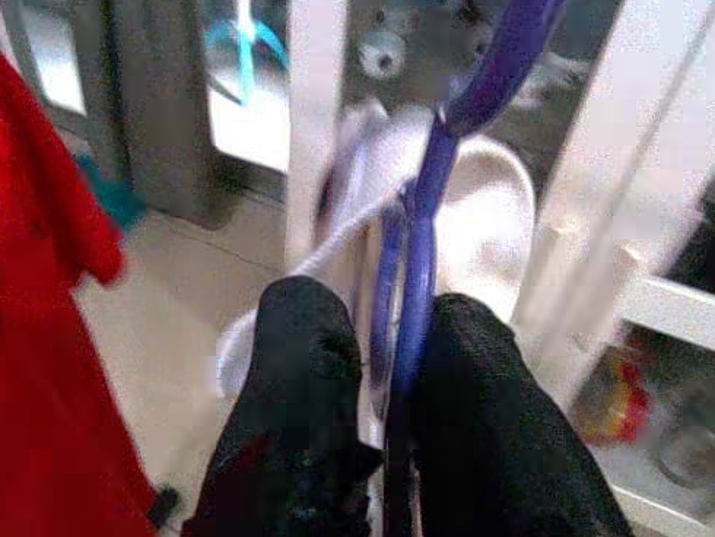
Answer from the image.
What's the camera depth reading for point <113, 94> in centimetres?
Roughly 102 centimeters.
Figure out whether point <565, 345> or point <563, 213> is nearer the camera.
Point <563, 213>.
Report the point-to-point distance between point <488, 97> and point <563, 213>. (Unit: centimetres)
Roughly 49 centimeters.
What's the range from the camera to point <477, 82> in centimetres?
Roughly 7 centimeters.
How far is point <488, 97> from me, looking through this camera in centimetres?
Roughly 7 centimeters.
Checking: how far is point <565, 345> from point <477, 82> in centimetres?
Roughly 60 centimeters.
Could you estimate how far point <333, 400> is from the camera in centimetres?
Roughly 7 centimeters.
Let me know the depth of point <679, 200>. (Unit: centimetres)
Roughly 49 centimeters.
